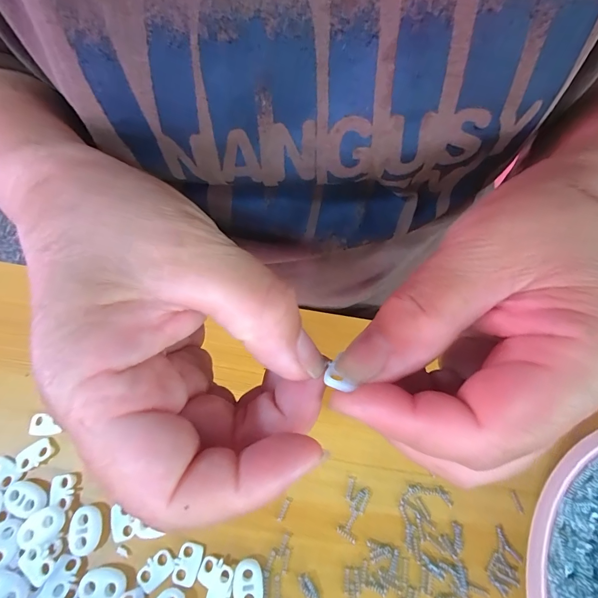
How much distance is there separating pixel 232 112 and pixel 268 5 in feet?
0.131

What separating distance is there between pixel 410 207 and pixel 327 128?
0.069 meters

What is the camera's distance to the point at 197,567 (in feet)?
0.589

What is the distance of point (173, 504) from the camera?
7.7 centimetres

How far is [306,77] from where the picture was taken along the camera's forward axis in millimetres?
148

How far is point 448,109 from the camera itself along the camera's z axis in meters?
0.148

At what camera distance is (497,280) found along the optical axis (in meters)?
0.099

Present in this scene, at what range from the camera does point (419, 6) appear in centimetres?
13.1

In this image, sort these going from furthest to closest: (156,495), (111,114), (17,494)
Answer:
(17,494) → (111,114) → (156,495)

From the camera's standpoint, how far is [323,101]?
15.5 cm

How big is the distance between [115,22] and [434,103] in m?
0.129

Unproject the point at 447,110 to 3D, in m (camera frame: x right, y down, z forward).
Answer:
(0.064, -0.081, 0.148)

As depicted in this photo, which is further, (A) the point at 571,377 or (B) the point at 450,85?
(B) the point at 450,85

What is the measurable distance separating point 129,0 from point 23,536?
0.814 feet

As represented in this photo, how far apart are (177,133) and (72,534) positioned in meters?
0.208

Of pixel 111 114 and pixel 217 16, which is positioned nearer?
pixel 217 16

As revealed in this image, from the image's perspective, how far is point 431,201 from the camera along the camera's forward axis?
204 mm

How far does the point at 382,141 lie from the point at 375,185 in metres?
0.044

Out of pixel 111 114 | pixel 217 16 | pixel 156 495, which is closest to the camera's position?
pixel 156 495

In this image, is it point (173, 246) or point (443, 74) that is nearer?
point (173, 246)

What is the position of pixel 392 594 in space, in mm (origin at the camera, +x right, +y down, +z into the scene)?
(49, 156, 181)

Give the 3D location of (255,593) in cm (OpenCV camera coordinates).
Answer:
(-2.2, 14.9, 17.4)

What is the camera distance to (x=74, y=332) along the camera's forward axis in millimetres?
83
